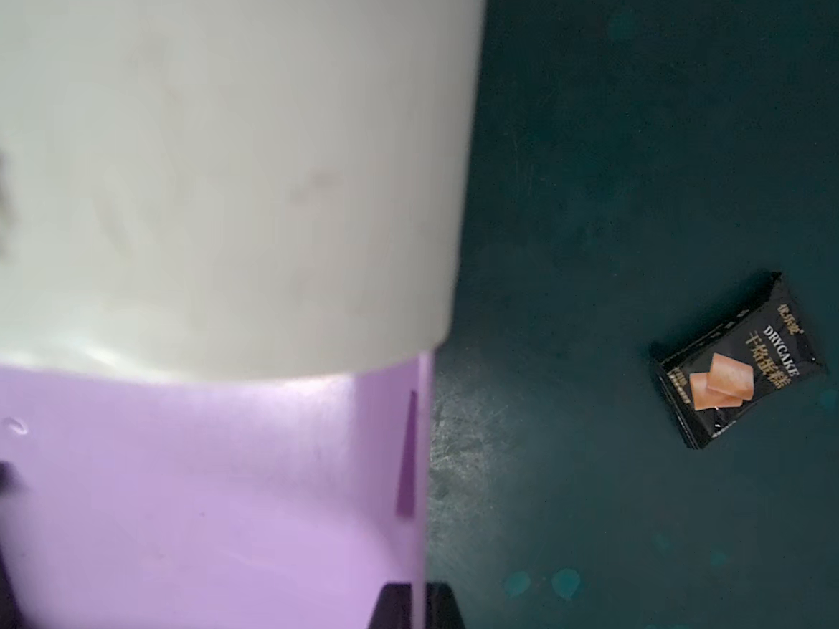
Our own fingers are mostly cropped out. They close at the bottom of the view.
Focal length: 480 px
[INFO] fingertip approach offset of the purple drawer at (187, 491): 4.3 cm
[INFO] the purple drawer at (187, 491) left/right of gripper: left
